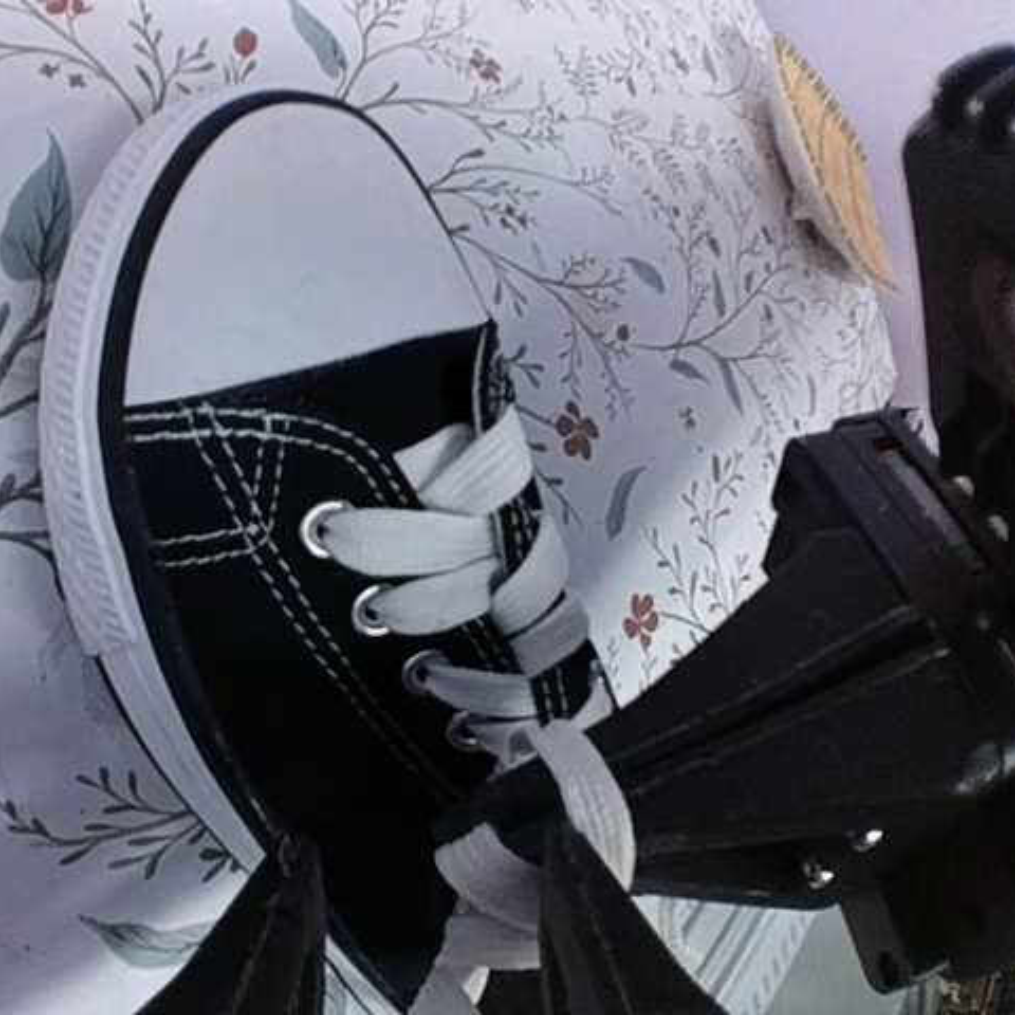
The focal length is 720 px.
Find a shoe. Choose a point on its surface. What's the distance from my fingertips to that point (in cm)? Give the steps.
Where the fingertips would meet: pixel (432, 863), depth ≈ 9.4 cm
Shoe: pixel (311, 555), depth ≈ 10.7 cm
Ahead = object depth - fingertip depth = 10.7 - 9.4 = 1.3 cm
Right of the fingertips ≈ -1.8 cm
Down from the fingertips ≈ -4.3 cm
Straight-line distance = sqrt(ahead^2 + right^2 + down^2) = sqrt(1.3^2 + (-1.8)^2 + (-4.3)^2) = 4.8 cm
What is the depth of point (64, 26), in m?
0.117
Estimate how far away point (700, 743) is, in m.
0.094
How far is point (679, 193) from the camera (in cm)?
28.1
